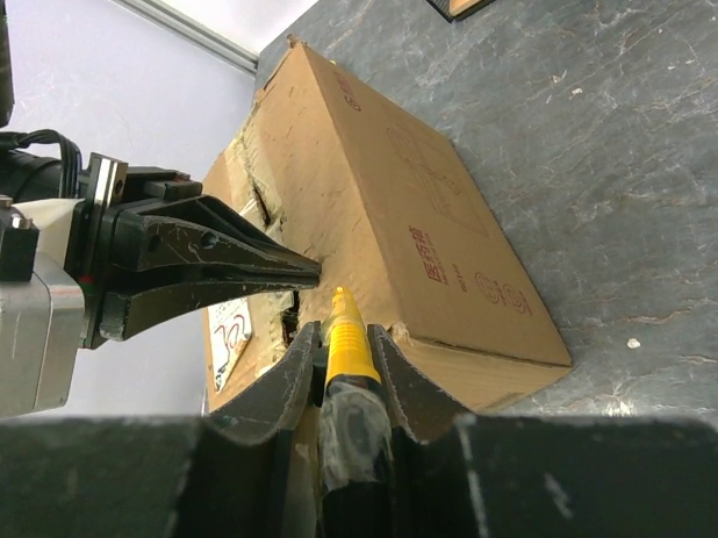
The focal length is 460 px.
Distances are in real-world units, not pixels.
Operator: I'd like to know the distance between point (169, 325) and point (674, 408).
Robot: My estimate is 73.2 cm.
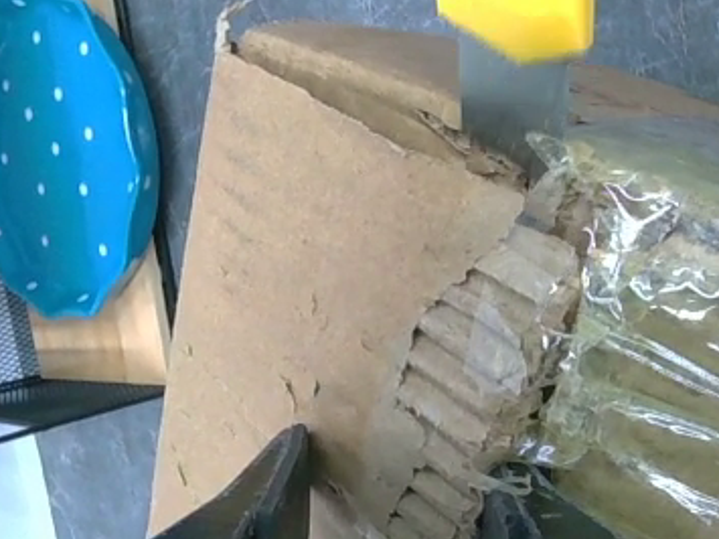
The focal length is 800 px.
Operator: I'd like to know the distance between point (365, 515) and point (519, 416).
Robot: My estimate is 3.5 cm.
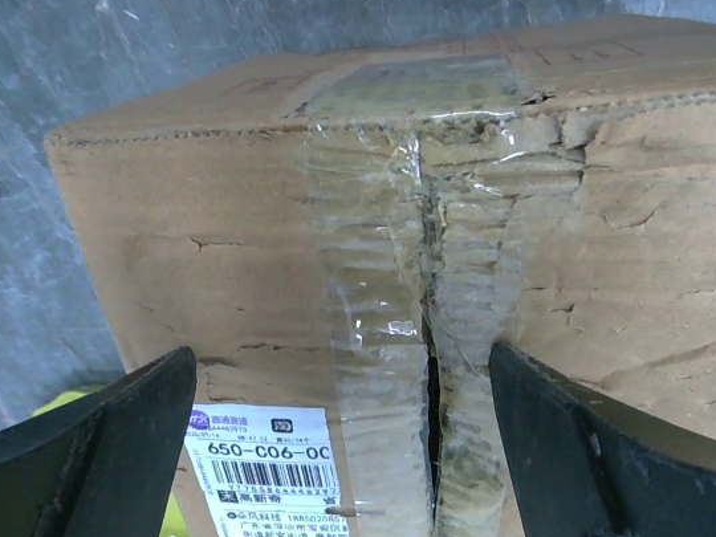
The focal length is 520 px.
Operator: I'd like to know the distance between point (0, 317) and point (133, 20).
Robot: My estimate is 27.6 cm.
